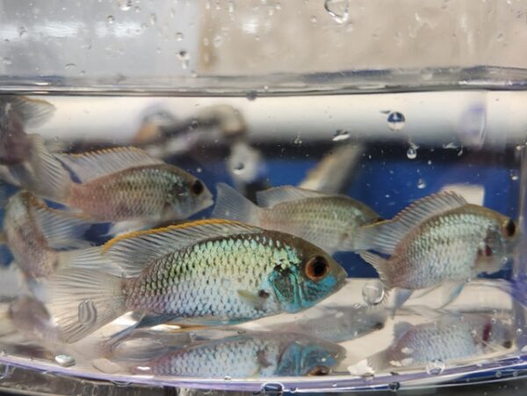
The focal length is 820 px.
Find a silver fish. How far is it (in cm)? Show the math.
Pixel: (299, 215)
Edges: (217, 201), (377, 220)
Size in pixels = √((377 − 217)² + (220 − 201)²) = 161 px
Physical size ≈ 3.6 cm
Distance from the camera = focal length × physical size ÷ size in pixels = 820 × 3.6 ÷ 161 = 18.3 cm
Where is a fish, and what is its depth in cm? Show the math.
Pixel: (196, 277)
Edges: (48, 293), (338, 264)
Size in pixels = √((338 − 48)² + (293 − 264)²) = 291 px
Physical size ≈ 5.4 cm
Distance from the camera = focal length × physical size ÷ size in pixels = 820 × 5.4 ÷ 291 = 15.2 cm
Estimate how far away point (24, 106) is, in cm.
19.5
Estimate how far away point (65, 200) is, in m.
0.18
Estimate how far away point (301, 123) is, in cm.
18.9
